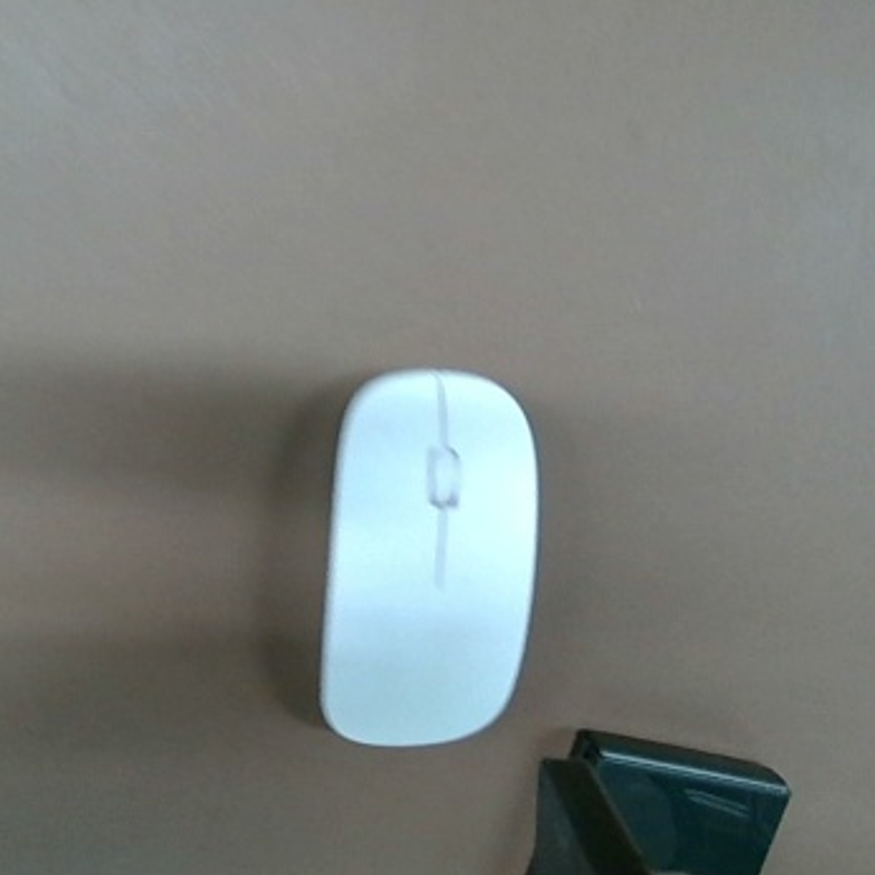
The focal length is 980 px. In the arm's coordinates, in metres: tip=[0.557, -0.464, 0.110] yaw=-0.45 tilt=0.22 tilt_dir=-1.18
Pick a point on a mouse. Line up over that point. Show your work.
Mouse: at (428, 557)
Going straight down, the gripper lands at: (202, 527)
Gap right in the image ≈ 0.060 m
Gap up in the image ≈ -0.004 m
Image right, in the arm's axes = (cos(yaw), sin(yaw)) = (cos(-0.45), sin(-0.45)) = (0.900, -0.435)
Image up, in the arm's axes = (-sin(yaw), cos(yaw)) = (0.435, 0.900)
Move = gap right · image right + gap up · image up = 0.060 · (0.900, -0.435) + (-0.004) · (0.435, 0.900) = (0.052, -0.030) m
Target = tip + move = (0.557, -0.464) + (0.052, -0.030) = (0.609, -0.494) m
Distance to move = √(0.052² + (-0.030)²) = 0.060 m
Lined up already (within 0.02 m)? 0.060 ≥ 0.02, so no
